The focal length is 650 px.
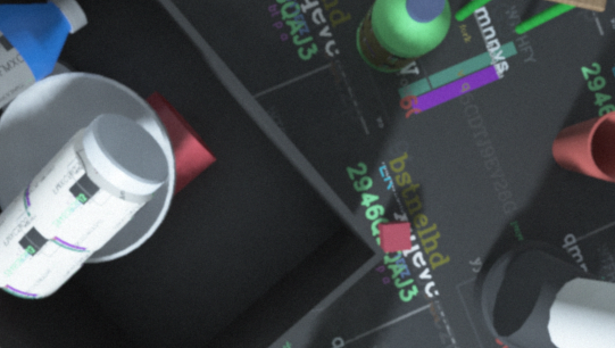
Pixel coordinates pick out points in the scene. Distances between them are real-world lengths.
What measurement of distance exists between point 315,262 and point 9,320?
0.270 metres

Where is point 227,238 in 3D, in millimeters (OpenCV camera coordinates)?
(-84, 68, 696)

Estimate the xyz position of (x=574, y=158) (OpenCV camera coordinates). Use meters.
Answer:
(0.271, -0.016, 0.656)

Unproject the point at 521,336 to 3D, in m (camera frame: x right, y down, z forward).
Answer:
(0.198, 0.150, 0.594)

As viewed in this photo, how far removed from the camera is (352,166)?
70.5 cm

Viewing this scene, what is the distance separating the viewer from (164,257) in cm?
69.2

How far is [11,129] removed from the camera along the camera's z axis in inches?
21.54

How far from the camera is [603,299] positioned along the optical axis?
1.679 ft

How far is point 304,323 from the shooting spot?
19.06 inches

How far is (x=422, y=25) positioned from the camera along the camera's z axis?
55.5cm

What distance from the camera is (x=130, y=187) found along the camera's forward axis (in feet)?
1.445

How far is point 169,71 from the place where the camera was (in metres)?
0.688

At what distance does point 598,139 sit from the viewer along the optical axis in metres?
0.705
